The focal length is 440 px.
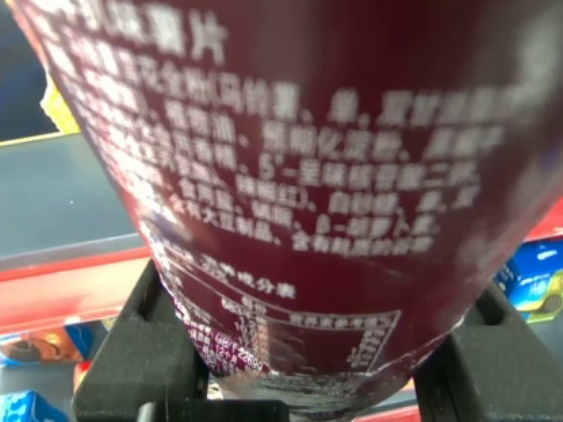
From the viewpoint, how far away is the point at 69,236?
0.255 metres

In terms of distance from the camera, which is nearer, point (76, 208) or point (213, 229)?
point (213, 229)

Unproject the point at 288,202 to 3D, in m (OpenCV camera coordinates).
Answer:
(0.001, -0.001, 0.041)

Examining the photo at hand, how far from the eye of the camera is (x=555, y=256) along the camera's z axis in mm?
588

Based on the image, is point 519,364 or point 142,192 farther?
point 519,364

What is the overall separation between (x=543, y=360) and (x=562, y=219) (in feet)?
0.826

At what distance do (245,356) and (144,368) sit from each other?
0.064 feet

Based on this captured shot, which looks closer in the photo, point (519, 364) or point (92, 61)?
point (92, 61)

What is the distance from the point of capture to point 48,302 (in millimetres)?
252

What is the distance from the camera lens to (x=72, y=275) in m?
0.245

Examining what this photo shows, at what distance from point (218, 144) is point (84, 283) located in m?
0.242

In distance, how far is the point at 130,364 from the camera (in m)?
0.075

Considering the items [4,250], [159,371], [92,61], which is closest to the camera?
[92,61]

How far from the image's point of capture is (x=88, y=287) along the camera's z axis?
9.89 inches

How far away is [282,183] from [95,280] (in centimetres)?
24.0

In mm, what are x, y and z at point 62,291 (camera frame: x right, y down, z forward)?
(-126, 46, 250)

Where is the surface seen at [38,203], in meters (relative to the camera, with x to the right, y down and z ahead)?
(-0.152, -0.005, 0.271)

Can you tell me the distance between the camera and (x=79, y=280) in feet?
0.813

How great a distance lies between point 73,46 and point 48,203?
26.8 centimetres

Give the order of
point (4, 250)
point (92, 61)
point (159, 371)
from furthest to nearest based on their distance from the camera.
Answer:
point (4, 250) > point (159, 371) > point (92, 61)

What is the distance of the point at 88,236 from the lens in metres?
0.255

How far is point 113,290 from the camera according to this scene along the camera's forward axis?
25.7 cm

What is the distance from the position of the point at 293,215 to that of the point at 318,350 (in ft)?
0.091
